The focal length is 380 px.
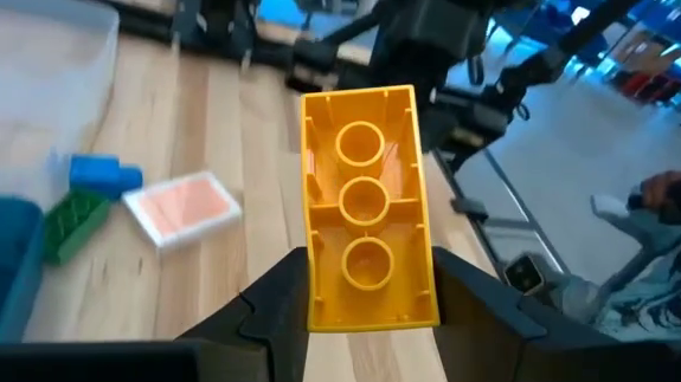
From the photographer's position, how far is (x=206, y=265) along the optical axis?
0.354 metres

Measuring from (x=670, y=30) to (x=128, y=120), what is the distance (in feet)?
18.920

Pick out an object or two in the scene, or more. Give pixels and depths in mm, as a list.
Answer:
- orange brick (367, 208): 107 mm

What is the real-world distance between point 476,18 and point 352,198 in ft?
0.720

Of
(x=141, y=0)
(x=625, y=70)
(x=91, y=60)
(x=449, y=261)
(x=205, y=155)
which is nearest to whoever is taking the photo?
(x=449, y=261)

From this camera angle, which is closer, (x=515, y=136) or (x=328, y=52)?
(x=328, y=52)

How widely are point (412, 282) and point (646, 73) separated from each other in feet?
19.289

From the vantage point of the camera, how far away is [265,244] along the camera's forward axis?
0.395 meters

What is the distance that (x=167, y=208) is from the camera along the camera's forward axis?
14.15 inches

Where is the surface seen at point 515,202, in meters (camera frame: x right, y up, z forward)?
(1.072, -0.073, 2.349)

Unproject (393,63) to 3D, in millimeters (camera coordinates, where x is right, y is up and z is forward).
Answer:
(41, 99, 299)

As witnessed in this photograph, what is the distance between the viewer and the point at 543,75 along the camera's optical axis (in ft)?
2.511

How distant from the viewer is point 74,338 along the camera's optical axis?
0.892 feet

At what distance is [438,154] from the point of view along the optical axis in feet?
2.163

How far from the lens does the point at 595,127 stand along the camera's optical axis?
389.6 cm

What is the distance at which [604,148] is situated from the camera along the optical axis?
3554 millimetres

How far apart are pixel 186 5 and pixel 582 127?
4.102 m

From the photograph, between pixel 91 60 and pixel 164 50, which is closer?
pixel 91 60
